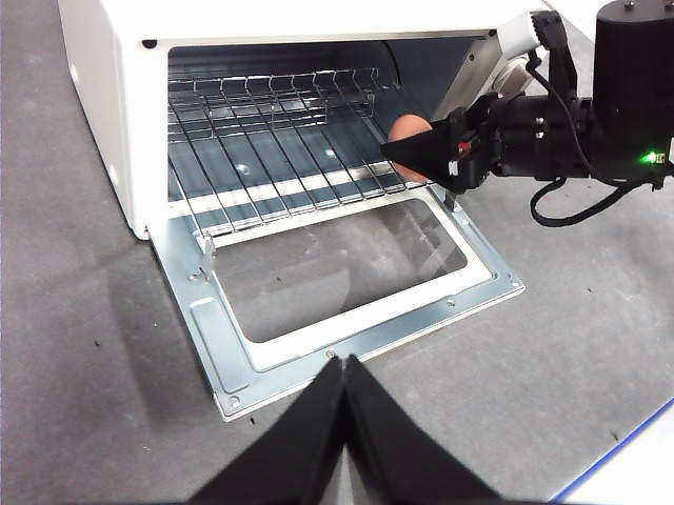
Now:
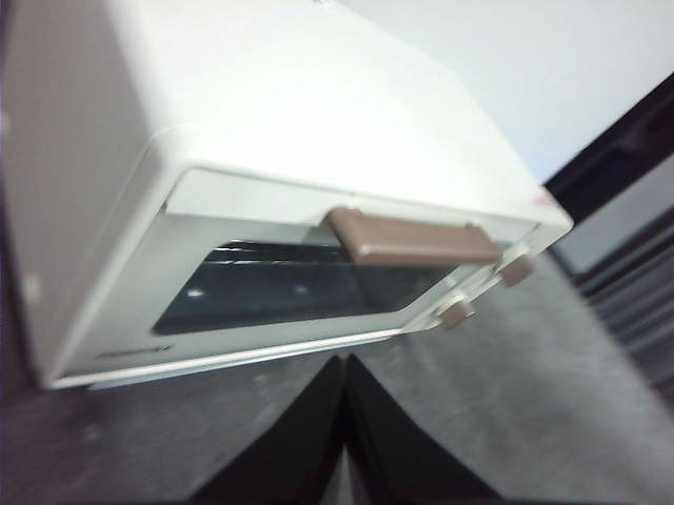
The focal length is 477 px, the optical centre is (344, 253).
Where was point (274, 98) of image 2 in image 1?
out of view
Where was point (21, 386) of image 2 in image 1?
[132, 245]
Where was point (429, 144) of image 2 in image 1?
out of view
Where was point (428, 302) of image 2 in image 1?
hidden
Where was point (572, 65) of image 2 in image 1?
out of view
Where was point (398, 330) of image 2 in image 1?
hidden
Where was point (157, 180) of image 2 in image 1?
[125, 54]
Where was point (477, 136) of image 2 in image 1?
out of view
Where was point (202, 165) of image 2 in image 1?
[147, 35]
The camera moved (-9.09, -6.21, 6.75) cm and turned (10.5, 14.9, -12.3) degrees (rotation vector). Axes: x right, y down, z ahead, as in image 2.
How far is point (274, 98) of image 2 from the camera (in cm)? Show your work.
In image 1: out of view, so can't triangulate
Estimated depth ≈ 21.2 cm
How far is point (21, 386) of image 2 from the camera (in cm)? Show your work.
In image 1: (132, 245)
Lens distortion: small
Without the rotation = (132, 245) rotated by (-10.5, -14.9, 12.3) degrees = (-43, 271)
Disparity in y = 271 − 386 = -115 px
Pixels from centre = 271 − 253 = 18 px
Depth = (focal length × move down − pixels from centre × move ahead) / disparity = (477 × (-6.21) − 18 × 6.75) / (-115) = (-2962.17 − 121.5) / (-115) = -3083.67 / (-115) = 26.8 cm
